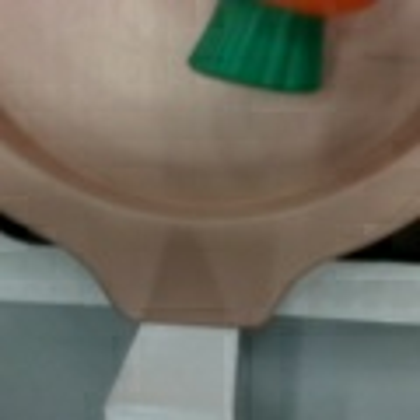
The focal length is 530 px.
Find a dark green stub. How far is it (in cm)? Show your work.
Position in the image: (250, 43)
Edge pixels: (207, 32), (319, 60)
Span in pixels = sqrt((319 - 207)^2 + (60 - 32)^2) = 115 px
Physical span: about 1.7 cm
Distance = focal length * physical span / span in pixels = 530 * 1.7 / 115 = 7.8 cm
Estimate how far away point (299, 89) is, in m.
0.076
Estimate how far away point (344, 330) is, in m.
0.155
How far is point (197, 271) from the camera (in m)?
0.096
